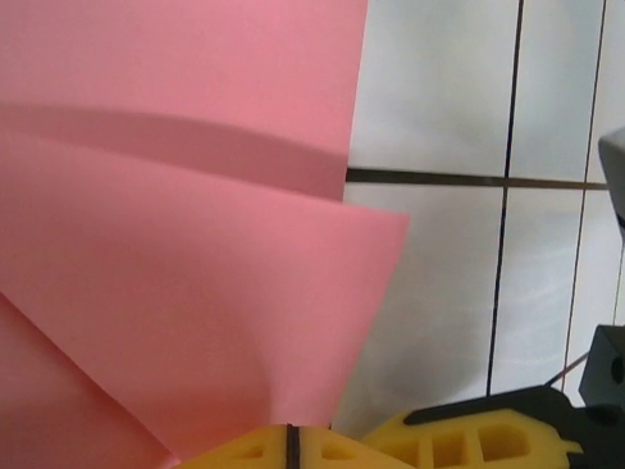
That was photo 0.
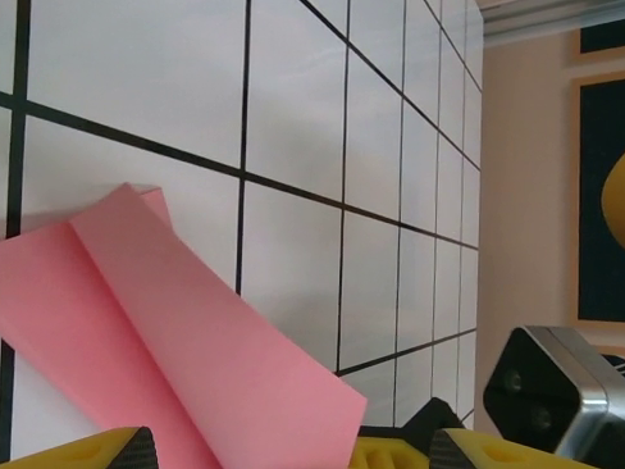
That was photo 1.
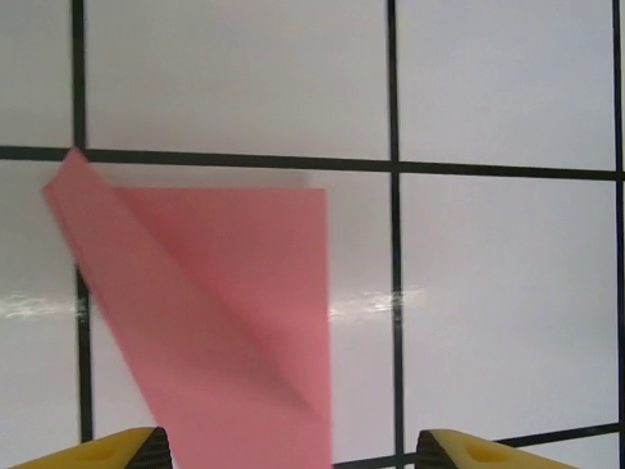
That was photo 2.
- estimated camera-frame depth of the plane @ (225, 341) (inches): 6
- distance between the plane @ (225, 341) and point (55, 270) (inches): 2
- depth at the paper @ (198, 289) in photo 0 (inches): 4
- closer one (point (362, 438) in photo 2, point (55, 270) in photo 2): point (55, 270) in photo 2
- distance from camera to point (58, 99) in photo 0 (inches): 3
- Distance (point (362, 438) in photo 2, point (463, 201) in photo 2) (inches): 4
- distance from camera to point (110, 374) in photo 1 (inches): 6
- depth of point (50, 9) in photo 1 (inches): 6
